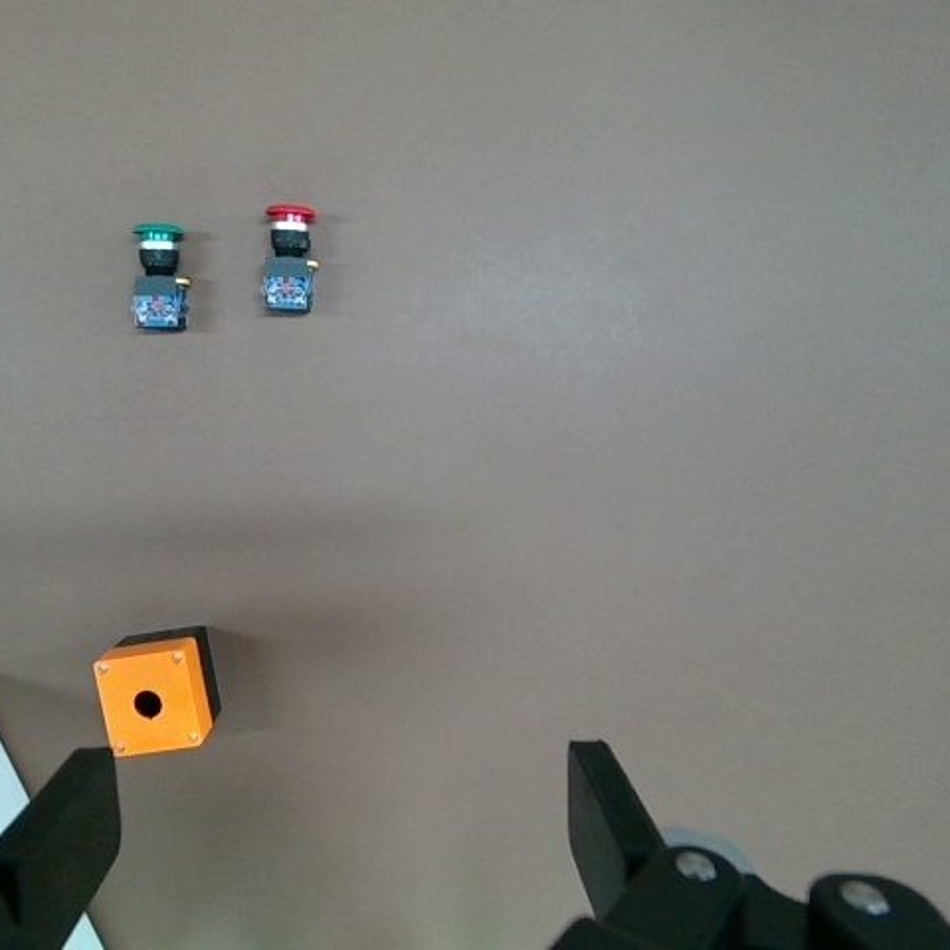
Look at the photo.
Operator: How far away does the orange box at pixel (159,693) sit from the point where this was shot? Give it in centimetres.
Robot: The depth is 58.1 centimetres.
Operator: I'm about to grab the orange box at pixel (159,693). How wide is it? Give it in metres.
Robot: Somewhere near 0.084 metres.
